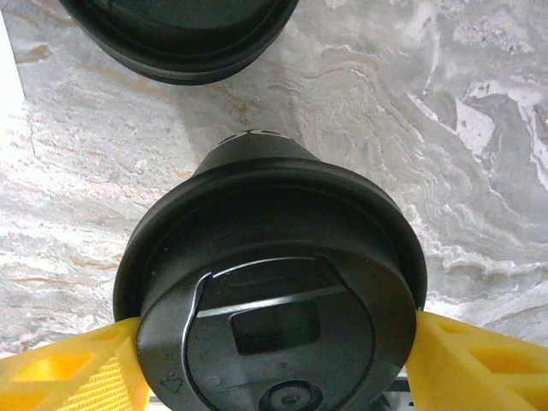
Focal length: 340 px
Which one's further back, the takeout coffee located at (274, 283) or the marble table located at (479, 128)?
the marble table
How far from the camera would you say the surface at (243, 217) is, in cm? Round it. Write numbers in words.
eight centimetres
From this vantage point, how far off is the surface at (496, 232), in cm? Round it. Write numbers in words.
twenty-three centimetres
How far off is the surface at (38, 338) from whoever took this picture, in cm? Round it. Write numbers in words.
twenty-three centimetres
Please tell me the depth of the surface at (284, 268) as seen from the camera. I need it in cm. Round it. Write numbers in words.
seven centimetres
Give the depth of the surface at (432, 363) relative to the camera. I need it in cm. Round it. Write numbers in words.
eight centimetres
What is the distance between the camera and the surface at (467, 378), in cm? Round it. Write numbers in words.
six centimetres
